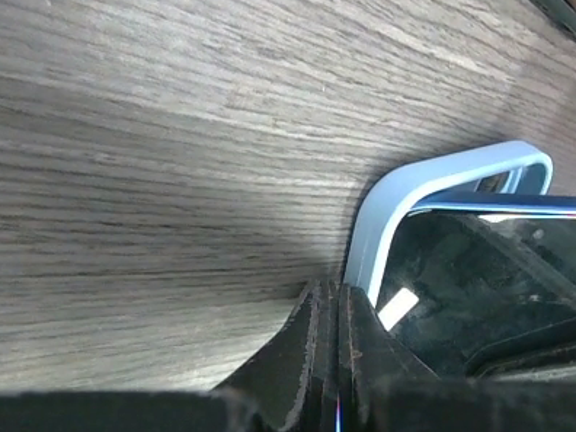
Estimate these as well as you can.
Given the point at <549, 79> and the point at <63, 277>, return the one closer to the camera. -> The point at <63, 277>
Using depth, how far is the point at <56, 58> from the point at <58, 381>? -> 0.063 m
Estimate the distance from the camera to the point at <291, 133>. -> 0.117 m
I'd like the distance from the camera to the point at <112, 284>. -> 0.109 m
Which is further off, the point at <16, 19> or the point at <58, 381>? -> The point at <58, 381>
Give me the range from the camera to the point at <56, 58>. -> 0.083 m
